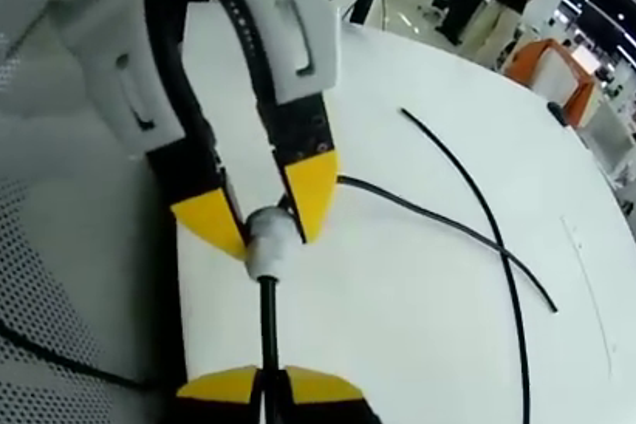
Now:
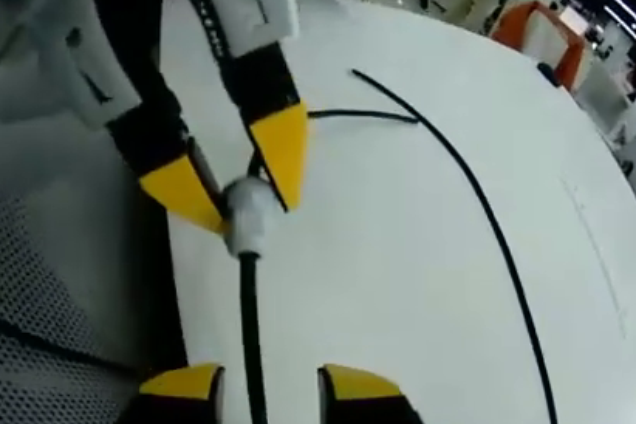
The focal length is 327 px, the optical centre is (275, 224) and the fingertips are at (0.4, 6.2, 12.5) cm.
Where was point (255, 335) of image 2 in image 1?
[274, 353]
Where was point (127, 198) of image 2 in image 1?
[143, 210]
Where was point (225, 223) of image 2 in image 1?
[246, 249]
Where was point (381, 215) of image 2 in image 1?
[395, 251]
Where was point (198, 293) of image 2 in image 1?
[205, 307]
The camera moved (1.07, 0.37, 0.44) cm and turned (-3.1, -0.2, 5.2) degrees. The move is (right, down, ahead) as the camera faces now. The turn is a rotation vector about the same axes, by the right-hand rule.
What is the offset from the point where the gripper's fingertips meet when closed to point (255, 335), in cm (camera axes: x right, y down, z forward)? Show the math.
In image 1: (274, 353)
Lens distortion: small
Without the rotation = (274, 353) rotated by (3.1, 0.2, -5.2) degrees = (286, 333)
Disparity in x = 286 - 255 = 31 px
Pixels from centre = 286 - 275 = 11 px
Depth = (focal length * move right - pixels from centre * move ahead) / disparity = (327 * 1.07 - 11 * 0.44) / 31 = (349.89 - 4.84) / 31 = 345.05 / 31 = 11.1 cm
Right of the camera ~ -0.7 cm
Down from the camera ~ 4.0 cm
From the fingertips = (right, down, depth) - fingertips = (-0.7, 4.0, 11.1) - (0.4, 6.2, 12.5) = (-1.1, -2.2, -1.4) cm
Between the fingers? no
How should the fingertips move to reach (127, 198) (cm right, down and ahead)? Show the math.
In image 1: (143, 210)
Lens distortion: too large to triangulate
Depth ~ 24.2 cm
Right of the camera ~ -11.8 cm
Down from the camera ~ -2.0 cm
From the fingertips = (right, down, depth) - fingertips = (-11.8, -2.0, 24.2) - (0.4, 6.2, 12.5) = (-12.2, -8.2, 11.7) cm
Between the fingers? no
